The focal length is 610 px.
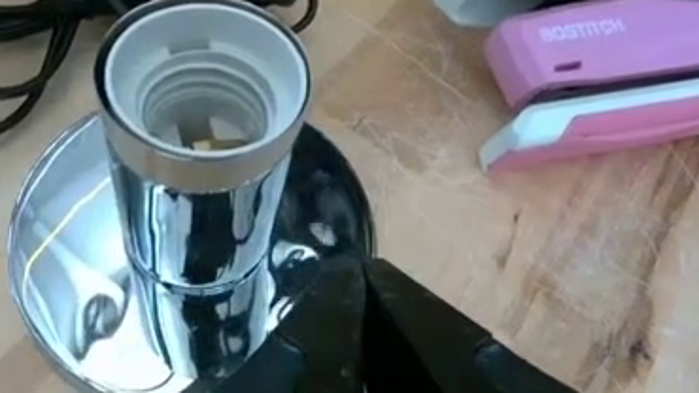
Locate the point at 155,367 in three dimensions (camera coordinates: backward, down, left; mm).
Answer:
(-153, 44, 50)

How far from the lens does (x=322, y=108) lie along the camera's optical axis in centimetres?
21.6

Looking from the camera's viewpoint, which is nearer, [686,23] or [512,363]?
[512,363]

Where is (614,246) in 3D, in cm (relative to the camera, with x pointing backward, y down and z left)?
(-21.5, 1.6, -8.7)

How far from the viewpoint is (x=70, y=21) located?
19.6 centimetres

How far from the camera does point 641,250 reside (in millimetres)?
217

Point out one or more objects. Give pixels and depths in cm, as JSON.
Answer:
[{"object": "open socket", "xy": [199, 85], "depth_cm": 12.4}]

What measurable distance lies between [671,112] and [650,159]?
3.2 centimetres

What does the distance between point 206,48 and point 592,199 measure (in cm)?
15.5

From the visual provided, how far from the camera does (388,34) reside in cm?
24.4

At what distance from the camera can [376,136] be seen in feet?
0.707

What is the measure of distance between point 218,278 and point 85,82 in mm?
92

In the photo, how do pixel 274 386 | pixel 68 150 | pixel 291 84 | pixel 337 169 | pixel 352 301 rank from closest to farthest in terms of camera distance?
pixel 274 386 → pixel 352 301 → pixel 291 84 → pixel 68 150 → pixel 337 169

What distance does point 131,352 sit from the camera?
15.3cm

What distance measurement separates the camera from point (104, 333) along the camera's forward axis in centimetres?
15.4

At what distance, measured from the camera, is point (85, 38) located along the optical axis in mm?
207

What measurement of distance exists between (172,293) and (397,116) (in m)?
0.105
